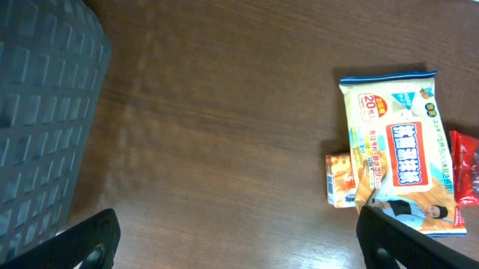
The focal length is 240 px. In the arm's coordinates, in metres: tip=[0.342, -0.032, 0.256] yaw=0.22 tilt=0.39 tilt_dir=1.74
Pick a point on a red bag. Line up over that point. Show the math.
Red bag: pixel (465, 143)
Going straight down, the gripper lands at: (236, 146)
Error right in the image ≈ 0.323 m
Error up in the image ≈ 0.009 m
Image right, in the arm's axes = (cos(yaw), sin(yaw)) = (cos(0.22), sin(0.22)) = (0.976, 0.218)
Image up, in the arm's axes = (-sin(yaw), cos(yaw)) = (-0.218, 0.976)
Move = error right × image right + error up × image up = 0.323 × (0.976, 0.218) + 0.009 × (-0.218, 0.976) = (0.313, 0.079) m
Target = tip + move = (0.342, -0.032) + (0.313, 0.079) = (0.655, 0.047) m
Length of the move = √(0.313² + 0.079²) = 0.323 m
Lined up already (within 0.02 m)? 0.323 ≥ 0.02, so no
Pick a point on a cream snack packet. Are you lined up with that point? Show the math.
Cream snack packet: pixel (401, 161)
Going straight down, the gripper lands at: (236, 146)
Error right in the image ≈ 0.220 m
Error up in the image ≈ -0.015 m
Image right, in the arm's axes = (cos(yaw), sin(yaw)) = (cos(0.22), sin(0.22)) = (0.976, 0.218)
Image up, in the arm's axes = (-sin(yaw), cos(yaw)) = (-0.218, 0.976)
Move = error right × image right + error up × image up = 0.220 × (0.976, 0.218) + (-0.015) × (-0.218, 0.976) = (0.218, 0.033) m
Target = tip + move = (0.342, -0.032) + (0.218, 0.033) = (0.560, 0.001) m
Length of the move = √(0.218² + 0.033²) = 0.220 m
Lined up (within 0.02 m)? 0.220 ≥ 0.02, so no
